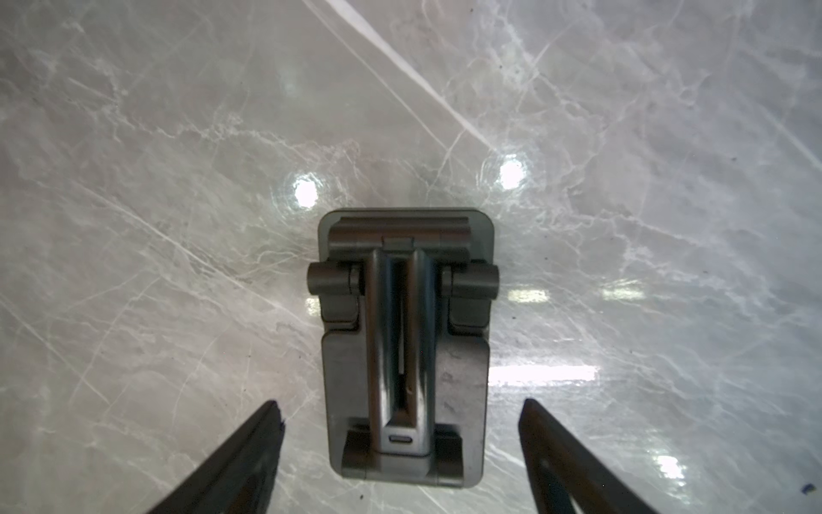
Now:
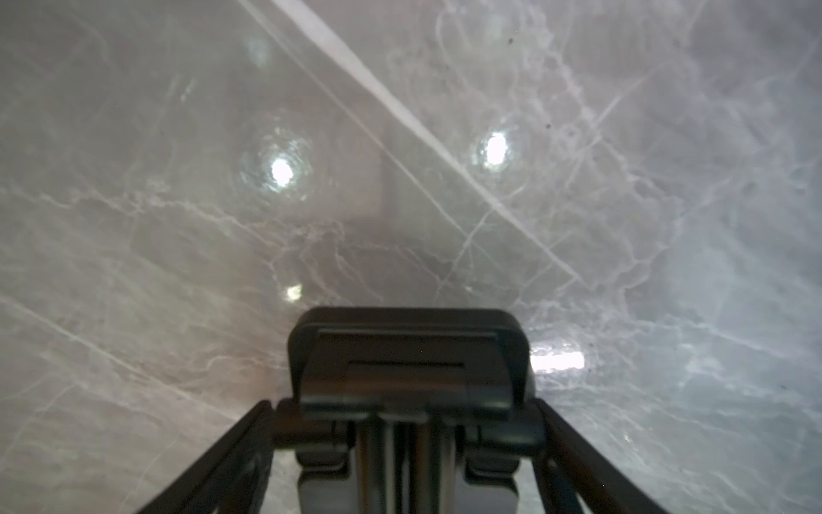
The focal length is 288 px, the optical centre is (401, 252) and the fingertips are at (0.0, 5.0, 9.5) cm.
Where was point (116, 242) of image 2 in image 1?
[203, 162]
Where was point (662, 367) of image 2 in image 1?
[604, 255]
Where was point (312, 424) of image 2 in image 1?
[335, 275]
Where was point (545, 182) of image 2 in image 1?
[501, 107]
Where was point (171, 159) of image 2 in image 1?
[245, 101]
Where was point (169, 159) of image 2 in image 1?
[244, 100]
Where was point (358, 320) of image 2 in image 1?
[369, 210]
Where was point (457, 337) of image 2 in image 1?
[439, 218]
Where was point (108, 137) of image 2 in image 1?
[206, 87]
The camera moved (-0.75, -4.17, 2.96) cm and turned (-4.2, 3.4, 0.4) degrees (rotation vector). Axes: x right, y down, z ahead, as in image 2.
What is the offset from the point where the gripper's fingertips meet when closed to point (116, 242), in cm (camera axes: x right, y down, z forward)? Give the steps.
Match in image 1: (203, 162)
Lens distortion: small
Without the rotation = (203, 162) rotated by (4.2, -3.4, -0.4) degrees = (170, 135)
Disparity in y = 135 − 242 = -107 px
Pixels from centre = 135 − 252 = -117 px
Depth = (focal length × move down − pixels from centre × move ahead) ÷ disparity = (288 × (-4.17) − (-117) × 2.96) ÷ (-107) = (-1200.96 − (-346.32)) ÷ (-107) = -854.64 ÷ (-107) = 8.0 cm
Right of the camera = (x − centre x) × depth ÷ focal length = (116 − 401) × 8.0 ÷ 288 = -7.9 cm
Down from the camera = (y − centre y) × depth ÷ focal length = (242 − 252) × 8.0 ÷ 288 = -0.3 cm
Offset = (right, down, depth) − fingertips = (-7.9, -0.3, 8.0) − (0.0, 5.0, 9.5) = (-7.9, -5.3, -1.5) cm
Between the fingers? no
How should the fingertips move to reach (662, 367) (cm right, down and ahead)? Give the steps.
Match in image 1: (604, 255)
Lens distortion: small
Without the rotation = (604, 255) rotated by (4.2, -3.4, -0.4) degrees = (580, 233)
Disparity in y = 233 − 367 = -134 px
Pixels from centre = 233 − 252 = -19 px
Depth = (focal length × move down − pixels from centre × move ahead) ÷ disparity = (288 × (-4.17) − (-19) × 2.96) ÷ (-134) = (-1200.96 − (-56.24)) ÷ (-134) = -1144.72 ÷ (-134) = 8.5 cm
Right of the camera ≈ 7.7 cm
Down from the camera ≈ 3.2 cm
Offset = (right, down, depth) − fingertips = (7.7, 3.2, 8.5) − (0.0, 5.0, 9.5) = (7.7, -1.8, -1.0) cm
Between the fingers? no
